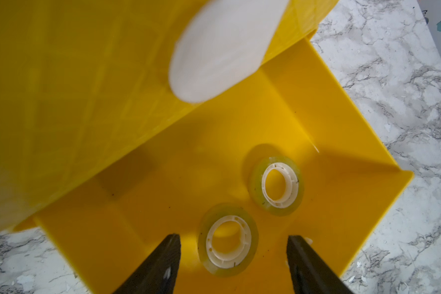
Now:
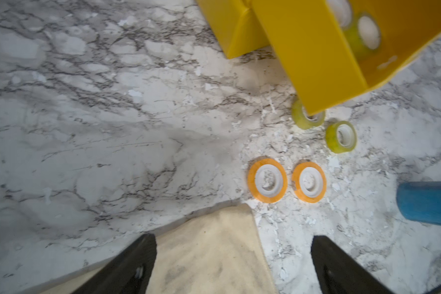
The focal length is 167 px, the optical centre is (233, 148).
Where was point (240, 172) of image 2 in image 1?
out of view
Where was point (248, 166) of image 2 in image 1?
out of view
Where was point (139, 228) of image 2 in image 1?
out of view
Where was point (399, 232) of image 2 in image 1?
out of view
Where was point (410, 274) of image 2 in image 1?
out of view
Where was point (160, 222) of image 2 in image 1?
out of view
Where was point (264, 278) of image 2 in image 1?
out of view
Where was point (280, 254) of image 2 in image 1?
out of view
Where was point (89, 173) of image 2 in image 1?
out of view
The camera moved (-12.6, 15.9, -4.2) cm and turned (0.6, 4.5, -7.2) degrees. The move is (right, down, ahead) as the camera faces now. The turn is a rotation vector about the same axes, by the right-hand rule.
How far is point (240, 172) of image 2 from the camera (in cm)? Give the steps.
Same point in image 1: out of view, so can't triangulate
Depth ≈ 21.7 cm
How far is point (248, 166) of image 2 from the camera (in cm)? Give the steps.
Same point in image 1: out of view, so can't triangulate
Depth ≈ 22.1 cm
